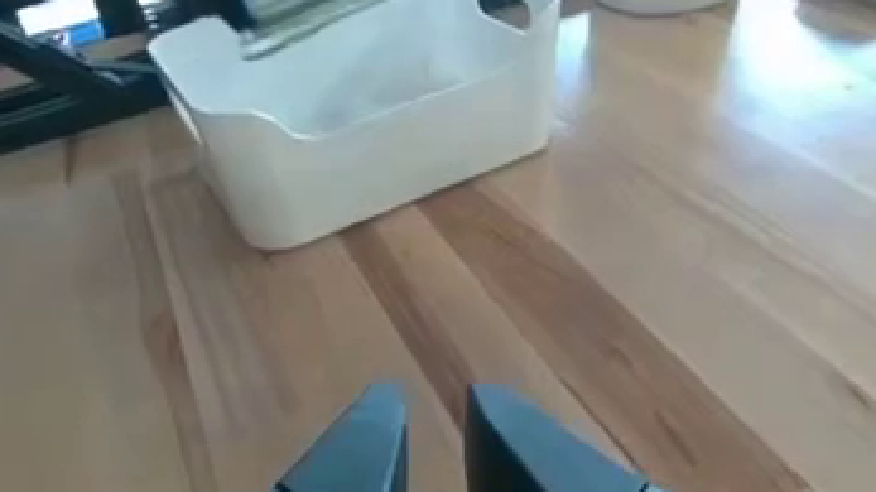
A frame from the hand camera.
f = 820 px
What is the lateral distance, with direction, from the gripper tips to the white bin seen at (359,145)? Use meters. -> 0.015 meters left
How far is the white bin in front of your fingers, counting only the gripper's forward direction? Use meters. -> 0.291 meters
